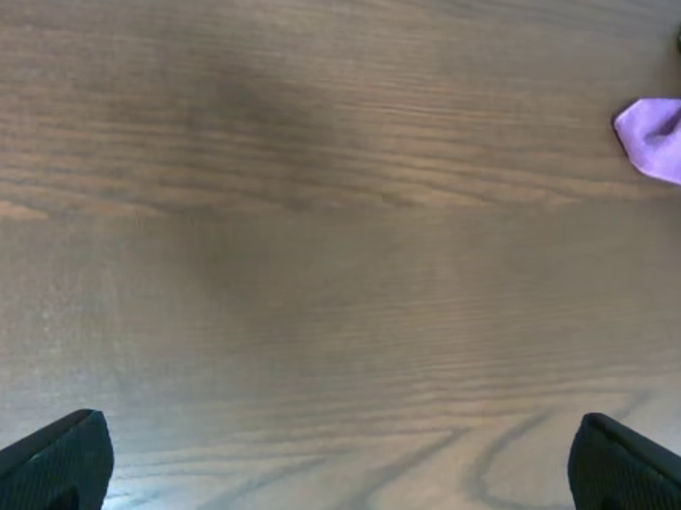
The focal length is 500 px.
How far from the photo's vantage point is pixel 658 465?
0.072 m

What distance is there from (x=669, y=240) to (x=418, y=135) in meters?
0.291

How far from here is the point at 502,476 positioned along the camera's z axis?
39.3cm

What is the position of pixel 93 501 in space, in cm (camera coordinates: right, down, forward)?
(-4.5, 4.5, 8.9)

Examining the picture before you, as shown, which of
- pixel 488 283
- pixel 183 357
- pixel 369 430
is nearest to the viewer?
pixel 183 357

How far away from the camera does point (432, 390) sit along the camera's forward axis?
0.391 meters

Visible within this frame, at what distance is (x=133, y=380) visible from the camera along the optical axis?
1.062 ft

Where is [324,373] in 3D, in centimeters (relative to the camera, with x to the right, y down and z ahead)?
(-1.2, 8.6, 36.5)

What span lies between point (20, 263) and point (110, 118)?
118mm

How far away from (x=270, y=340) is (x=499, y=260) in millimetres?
212

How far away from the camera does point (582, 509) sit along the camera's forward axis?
91mm

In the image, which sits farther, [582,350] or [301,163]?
[582,350]

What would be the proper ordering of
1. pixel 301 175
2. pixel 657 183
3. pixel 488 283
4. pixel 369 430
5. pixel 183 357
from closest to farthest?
pixel 183 357
pixel 369 430
pixel 301 175
pixel 488 283
pixel 657 183

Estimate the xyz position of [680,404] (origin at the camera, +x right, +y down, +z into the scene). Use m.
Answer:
(0.319, 0.140, 0.468)

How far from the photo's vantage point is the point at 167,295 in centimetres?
34.3

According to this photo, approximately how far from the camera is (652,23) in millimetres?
584

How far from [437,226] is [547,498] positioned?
9.35 inches

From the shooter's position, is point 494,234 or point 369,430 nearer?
point 369,430

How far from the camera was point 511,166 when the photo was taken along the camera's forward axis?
0.467 m

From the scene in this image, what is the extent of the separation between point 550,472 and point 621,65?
17.00 inches

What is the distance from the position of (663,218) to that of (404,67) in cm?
31.1

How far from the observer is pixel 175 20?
39.2cm
